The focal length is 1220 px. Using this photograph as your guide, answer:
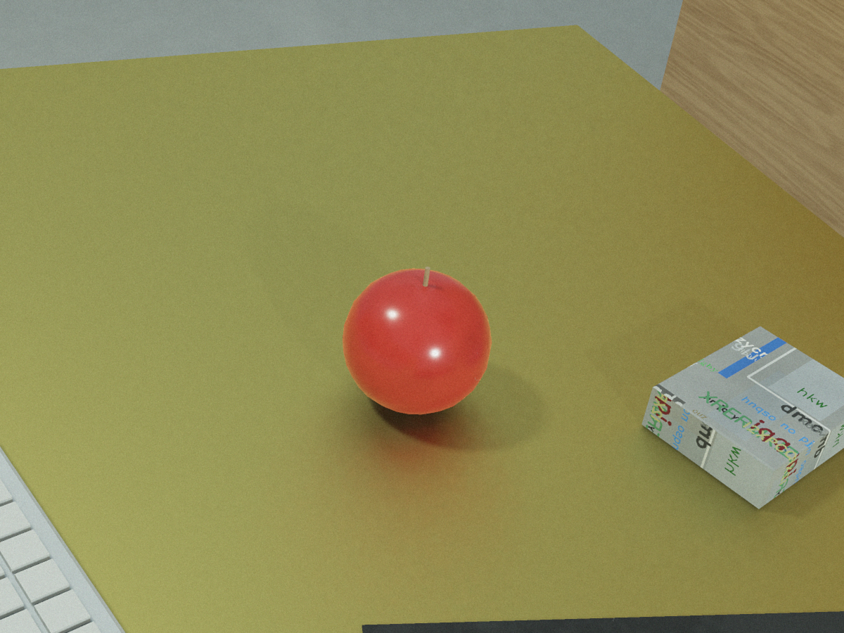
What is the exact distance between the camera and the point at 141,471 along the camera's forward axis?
0.569 m

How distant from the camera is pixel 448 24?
10.362ft

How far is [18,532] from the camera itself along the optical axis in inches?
20.11

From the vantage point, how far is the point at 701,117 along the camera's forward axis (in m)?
1.129

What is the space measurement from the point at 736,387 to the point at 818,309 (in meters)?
0.150

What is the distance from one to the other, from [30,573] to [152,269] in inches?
9.72

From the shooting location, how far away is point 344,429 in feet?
2.001

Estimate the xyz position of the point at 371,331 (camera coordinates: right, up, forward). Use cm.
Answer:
(-2.4, -0.7, 58.8)

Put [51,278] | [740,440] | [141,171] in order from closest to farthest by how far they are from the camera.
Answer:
1. [740,440]
2. [51,278]
3. [141,171]

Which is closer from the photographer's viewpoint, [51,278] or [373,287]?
[373,287]

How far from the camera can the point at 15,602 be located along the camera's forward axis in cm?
48.0

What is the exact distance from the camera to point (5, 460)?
21.47 inches

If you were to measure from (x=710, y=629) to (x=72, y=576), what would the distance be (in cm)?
27.2

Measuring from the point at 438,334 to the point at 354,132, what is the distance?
0.319 meters

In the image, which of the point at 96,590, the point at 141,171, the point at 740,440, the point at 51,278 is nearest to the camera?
the point at 96,590

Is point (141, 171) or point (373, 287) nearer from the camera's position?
point (373, 287)

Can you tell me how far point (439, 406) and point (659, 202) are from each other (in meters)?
0.304

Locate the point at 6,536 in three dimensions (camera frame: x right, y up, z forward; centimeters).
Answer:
(-17.3, -9.2, 50.8)

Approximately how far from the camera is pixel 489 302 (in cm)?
71.5

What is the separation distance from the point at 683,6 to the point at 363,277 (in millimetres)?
557

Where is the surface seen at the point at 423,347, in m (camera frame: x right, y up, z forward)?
(0.001, -0.015, 0.581)

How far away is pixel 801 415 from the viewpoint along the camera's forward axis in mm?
619
